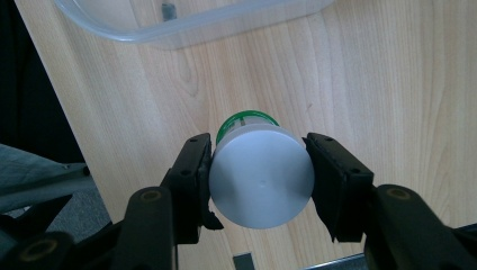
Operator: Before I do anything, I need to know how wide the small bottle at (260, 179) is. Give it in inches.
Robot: 1.5 in.
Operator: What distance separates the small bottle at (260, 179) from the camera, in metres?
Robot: 0.085 m.
